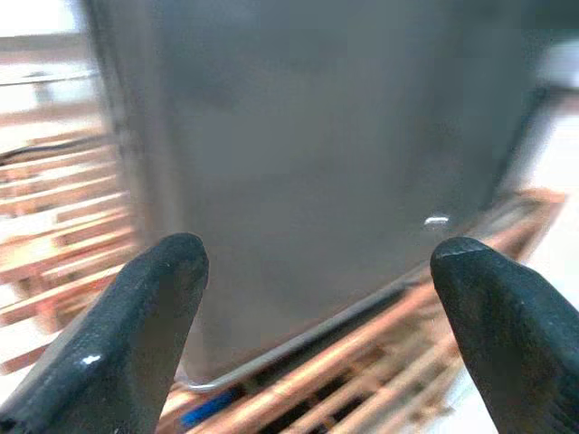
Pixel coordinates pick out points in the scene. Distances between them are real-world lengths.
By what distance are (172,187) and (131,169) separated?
0.017 m

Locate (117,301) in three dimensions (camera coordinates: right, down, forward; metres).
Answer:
(-0.031, 0.015, 0.065)

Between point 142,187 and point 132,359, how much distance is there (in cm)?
9.7

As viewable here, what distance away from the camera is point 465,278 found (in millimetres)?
84

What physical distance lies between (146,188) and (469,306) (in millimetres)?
120

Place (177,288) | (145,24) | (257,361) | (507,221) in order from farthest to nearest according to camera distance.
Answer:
(507,221) > (257,361) > (145,24) > (177,288)

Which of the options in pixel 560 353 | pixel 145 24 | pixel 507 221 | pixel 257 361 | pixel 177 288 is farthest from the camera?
pixel 507 221

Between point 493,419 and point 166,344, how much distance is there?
68 mm

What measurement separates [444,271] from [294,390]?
20.9 cm

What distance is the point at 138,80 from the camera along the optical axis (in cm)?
12.4

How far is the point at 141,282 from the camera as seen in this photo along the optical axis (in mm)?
69

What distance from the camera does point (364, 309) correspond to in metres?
0.323

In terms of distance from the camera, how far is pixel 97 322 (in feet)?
0.199

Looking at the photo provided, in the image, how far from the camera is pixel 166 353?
0.246 ft

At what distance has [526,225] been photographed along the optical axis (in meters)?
0.438

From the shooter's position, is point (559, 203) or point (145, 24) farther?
point (559, 203)

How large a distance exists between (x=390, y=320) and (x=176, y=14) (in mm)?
279

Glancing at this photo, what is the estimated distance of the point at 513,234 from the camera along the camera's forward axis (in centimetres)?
41.9

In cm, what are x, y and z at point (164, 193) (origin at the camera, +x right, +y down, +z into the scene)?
(-5.2, -0.9, 14.8)

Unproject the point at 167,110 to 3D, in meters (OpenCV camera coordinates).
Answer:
(-0.045, -0.038, 0.132)

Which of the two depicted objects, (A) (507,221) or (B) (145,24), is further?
(A) (507,221)

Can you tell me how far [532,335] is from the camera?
0.063 metres

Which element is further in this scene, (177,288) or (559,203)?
(559,203)
